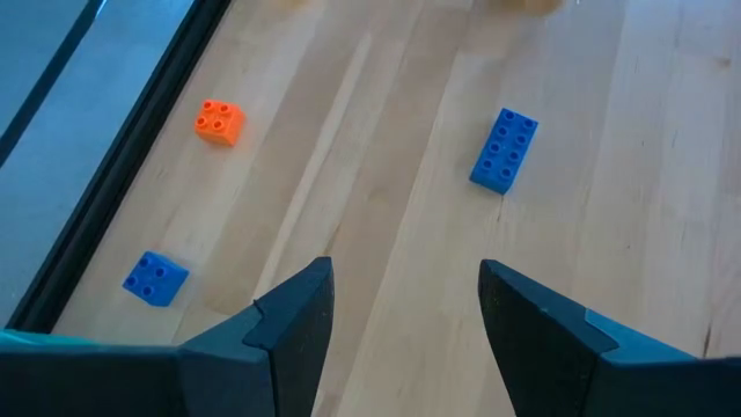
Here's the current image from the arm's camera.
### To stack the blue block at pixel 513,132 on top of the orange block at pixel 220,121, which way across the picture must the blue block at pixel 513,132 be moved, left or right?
left

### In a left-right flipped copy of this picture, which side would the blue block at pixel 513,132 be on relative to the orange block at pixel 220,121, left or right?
left

